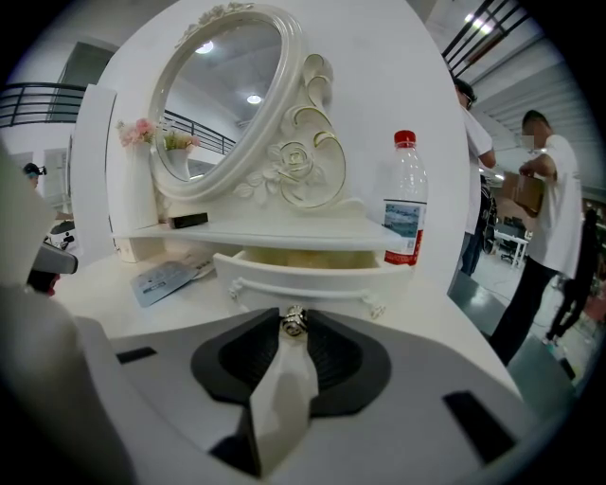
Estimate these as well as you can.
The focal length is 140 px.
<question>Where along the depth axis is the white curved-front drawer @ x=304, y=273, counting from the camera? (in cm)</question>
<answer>~10.9cm.</answer>
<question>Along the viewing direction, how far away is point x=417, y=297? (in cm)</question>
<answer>~15.8cm.</answer>
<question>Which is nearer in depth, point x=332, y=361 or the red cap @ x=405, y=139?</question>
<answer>Point x=332, y=361.</answer>
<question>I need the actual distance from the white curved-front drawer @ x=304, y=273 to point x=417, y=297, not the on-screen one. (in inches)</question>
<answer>~6.9in.</answer>
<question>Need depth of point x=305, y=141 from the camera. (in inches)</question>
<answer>~8.2in.</answer>
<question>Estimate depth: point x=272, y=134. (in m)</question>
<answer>~0.211m.</answer>
